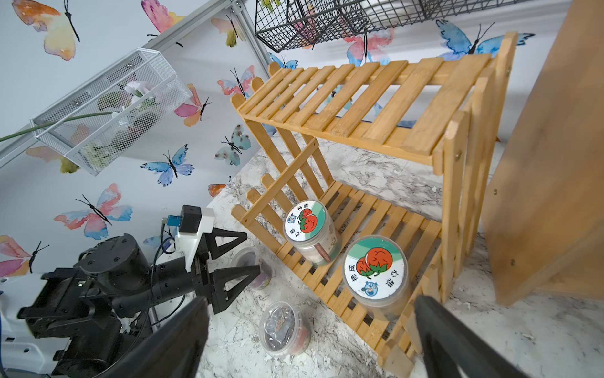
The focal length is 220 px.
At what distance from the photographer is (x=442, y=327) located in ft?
0.257

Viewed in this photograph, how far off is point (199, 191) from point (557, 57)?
851mm

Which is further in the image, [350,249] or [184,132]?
[184,132]

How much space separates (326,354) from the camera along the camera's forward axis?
33.8 cm

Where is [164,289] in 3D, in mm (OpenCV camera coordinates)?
(-202, 138, 325)

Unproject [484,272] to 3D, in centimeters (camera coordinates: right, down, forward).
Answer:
(26.5, 11.3, 31.0)

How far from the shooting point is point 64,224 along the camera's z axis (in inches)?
22.75

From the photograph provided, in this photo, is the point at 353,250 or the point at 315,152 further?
the point at 315,152

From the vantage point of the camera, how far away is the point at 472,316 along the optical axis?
28.9 cm

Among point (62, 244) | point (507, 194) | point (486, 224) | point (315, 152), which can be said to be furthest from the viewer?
point (62, 244)

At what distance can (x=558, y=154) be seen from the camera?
179mm

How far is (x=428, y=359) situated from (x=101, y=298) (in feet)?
1.297

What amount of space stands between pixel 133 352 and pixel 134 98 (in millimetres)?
611

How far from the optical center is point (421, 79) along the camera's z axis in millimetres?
177

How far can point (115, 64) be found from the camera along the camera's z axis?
51.1cm

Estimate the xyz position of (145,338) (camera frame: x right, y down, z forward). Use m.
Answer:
(-0.353, 0.313, 0.498)

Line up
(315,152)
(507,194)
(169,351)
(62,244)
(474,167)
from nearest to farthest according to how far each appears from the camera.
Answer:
(169,351), (474,167), (507,194), (315,152), (62,244)

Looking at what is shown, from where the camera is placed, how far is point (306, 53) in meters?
0.639

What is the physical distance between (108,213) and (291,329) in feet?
2.082

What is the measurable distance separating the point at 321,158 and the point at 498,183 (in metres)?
0.295

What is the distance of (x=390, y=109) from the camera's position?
6.72 inches

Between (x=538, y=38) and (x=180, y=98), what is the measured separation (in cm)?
67.1

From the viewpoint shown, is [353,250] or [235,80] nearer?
[353,250]
